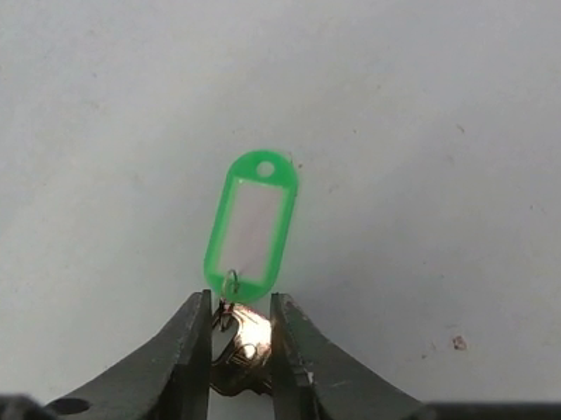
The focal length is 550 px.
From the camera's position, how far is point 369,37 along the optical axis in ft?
0.646

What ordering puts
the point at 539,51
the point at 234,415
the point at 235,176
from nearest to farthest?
the point at 234,415, the point at 235,176, the point at 539,51

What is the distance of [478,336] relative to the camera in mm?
161

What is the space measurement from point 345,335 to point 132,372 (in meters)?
0.085

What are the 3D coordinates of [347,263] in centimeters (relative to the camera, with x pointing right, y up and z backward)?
(2.0, -1.6, -16.9)

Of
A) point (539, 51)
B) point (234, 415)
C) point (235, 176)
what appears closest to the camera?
point (234, 415)

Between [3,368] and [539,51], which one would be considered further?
[539,51]

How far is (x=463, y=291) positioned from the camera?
0.543ft

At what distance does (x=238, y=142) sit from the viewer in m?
0.183

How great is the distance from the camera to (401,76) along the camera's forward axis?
0.191 m

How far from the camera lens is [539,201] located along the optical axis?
175mm

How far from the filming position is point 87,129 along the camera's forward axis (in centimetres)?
18.6

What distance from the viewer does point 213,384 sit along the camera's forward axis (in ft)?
0.496

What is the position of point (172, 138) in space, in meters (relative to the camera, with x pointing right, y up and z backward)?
(-0.036, 0.024, -0.184)

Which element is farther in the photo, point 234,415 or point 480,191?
point 480,191

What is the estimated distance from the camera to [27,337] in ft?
0.529

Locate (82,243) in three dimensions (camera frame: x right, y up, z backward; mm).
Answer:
(-63, -11, -171)

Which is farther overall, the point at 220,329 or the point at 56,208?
the point at 56,208

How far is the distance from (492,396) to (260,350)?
0.218ft

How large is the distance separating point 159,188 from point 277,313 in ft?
0.234

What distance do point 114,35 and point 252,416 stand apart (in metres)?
0.140

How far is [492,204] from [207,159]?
0.091 m
